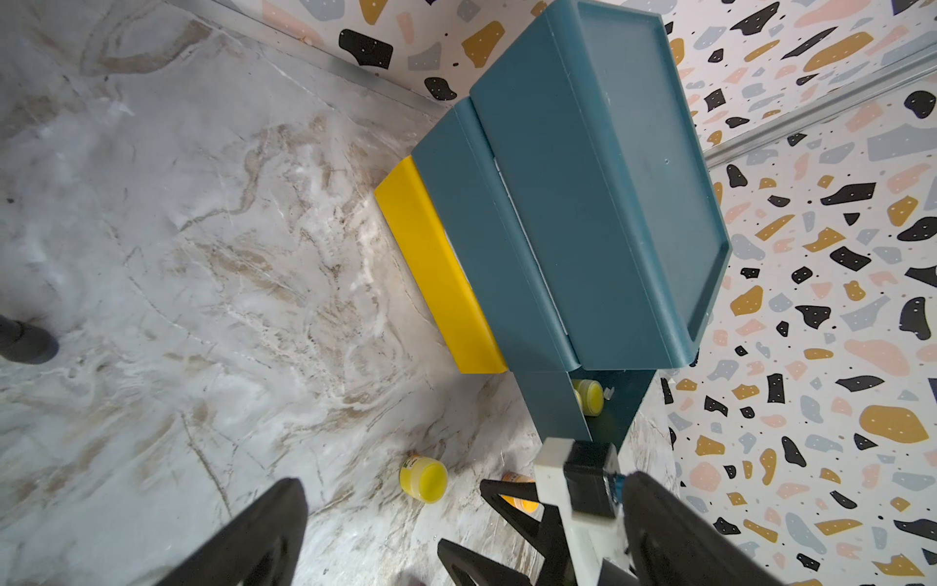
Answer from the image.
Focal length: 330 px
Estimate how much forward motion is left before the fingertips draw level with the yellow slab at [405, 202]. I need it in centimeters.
24.0 centimeters
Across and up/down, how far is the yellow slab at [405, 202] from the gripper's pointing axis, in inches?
Left 2.0 inches, up 1.3 inches
